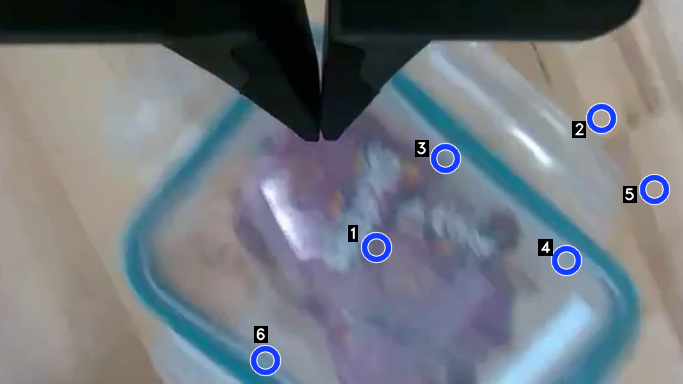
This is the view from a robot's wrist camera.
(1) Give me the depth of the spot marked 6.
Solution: 210 millimeters
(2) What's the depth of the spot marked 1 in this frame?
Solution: 202 millimeters
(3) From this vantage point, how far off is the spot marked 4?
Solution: 199 millimeters
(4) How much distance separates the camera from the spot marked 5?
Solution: 193 millimeters
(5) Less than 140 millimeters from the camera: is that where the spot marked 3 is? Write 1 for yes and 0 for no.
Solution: 0
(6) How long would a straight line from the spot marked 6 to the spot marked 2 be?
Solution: 217 millimeters
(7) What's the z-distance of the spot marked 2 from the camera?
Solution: 191 millimeters
